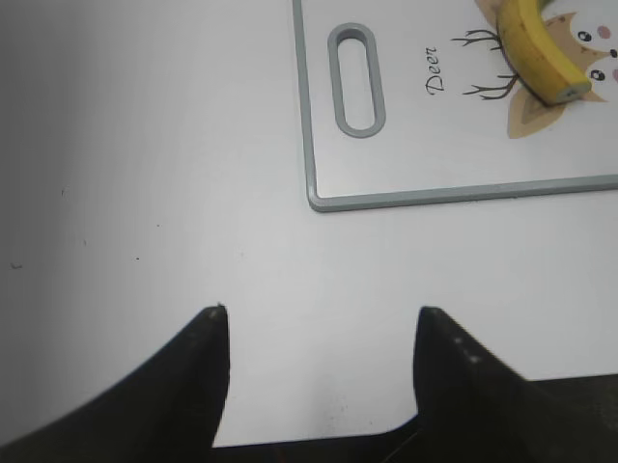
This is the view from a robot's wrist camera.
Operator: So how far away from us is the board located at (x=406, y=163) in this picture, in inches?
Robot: 15 in
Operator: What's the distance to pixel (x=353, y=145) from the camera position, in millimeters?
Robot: 379 mm
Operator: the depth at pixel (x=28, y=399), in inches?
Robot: 13 in
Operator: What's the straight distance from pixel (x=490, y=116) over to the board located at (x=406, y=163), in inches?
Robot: 3 in
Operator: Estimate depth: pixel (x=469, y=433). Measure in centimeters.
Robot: 8 cm
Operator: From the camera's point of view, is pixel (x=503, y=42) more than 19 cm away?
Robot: yes
